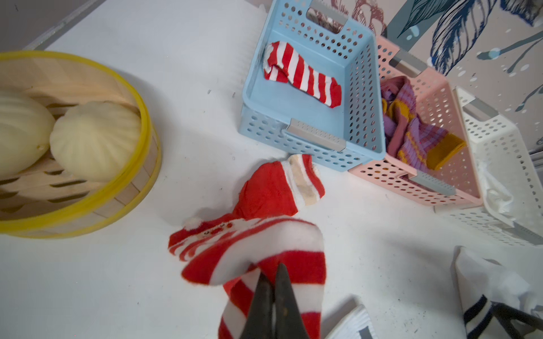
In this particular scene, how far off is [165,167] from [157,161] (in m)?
0.018

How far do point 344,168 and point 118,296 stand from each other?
1.062 feet

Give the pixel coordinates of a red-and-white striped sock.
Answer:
[256, 249]

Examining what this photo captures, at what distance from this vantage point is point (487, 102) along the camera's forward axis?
1.755 feet

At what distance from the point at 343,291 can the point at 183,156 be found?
0.280m

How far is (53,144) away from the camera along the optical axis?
0.162 m

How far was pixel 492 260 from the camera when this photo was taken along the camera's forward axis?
390 millimetres

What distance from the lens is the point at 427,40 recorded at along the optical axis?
452 mm

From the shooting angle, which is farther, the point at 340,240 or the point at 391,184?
the point at 391,184

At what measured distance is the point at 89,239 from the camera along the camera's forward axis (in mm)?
195

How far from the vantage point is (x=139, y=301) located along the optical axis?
0.191 metres

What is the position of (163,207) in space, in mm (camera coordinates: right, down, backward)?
(-127, 47, -228)

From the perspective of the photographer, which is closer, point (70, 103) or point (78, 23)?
point (70, 103)

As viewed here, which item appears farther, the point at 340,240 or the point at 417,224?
the point at 417,224

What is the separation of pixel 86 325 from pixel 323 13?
0.538m

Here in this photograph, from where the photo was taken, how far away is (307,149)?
11.29 inches

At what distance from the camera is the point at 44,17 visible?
11.24 inches

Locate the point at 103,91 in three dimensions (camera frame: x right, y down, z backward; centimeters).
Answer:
(-18.8, -7.8, -21.4)
